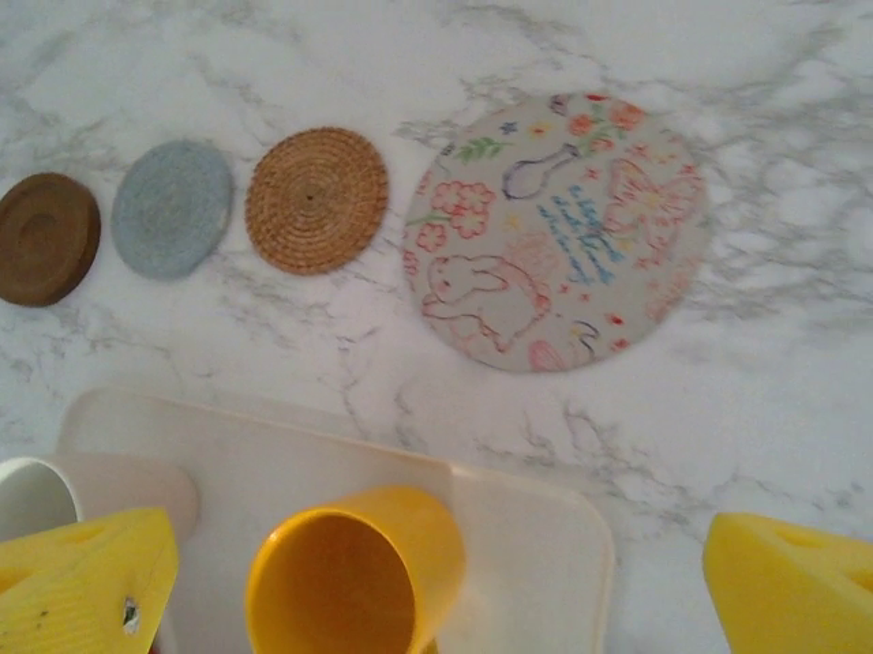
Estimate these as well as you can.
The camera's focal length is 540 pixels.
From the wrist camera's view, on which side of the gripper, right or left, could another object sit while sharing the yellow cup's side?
left

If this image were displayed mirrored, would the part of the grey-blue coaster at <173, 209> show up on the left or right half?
right

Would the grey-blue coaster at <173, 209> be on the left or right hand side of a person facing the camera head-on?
right

